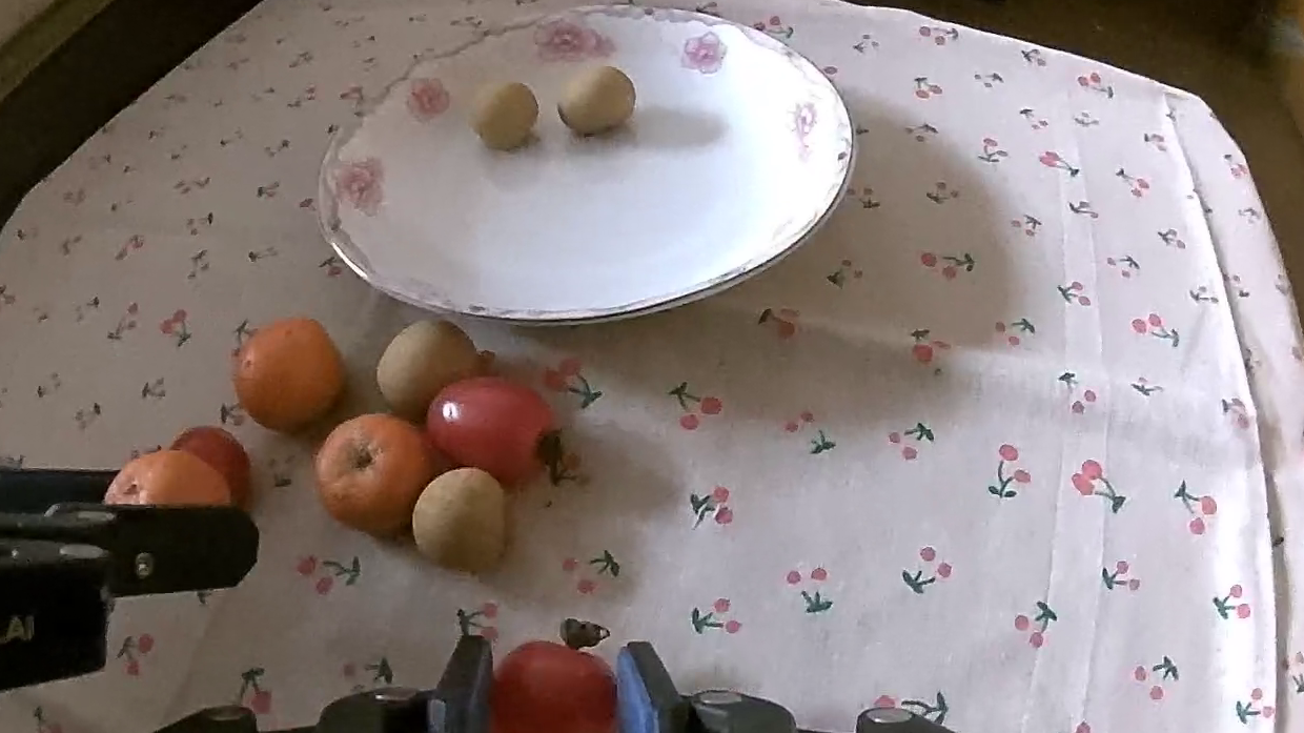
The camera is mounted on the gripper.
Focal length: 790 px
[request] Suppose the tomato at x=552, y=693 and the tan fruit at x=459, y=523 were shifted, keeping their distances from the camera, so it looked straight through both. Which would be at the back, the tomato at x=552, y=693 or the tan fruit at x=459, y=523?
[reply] The tan fruit
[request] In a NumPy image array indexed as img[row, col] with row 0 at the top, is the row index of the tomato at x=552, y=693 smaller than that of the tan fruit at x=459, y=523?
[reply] No
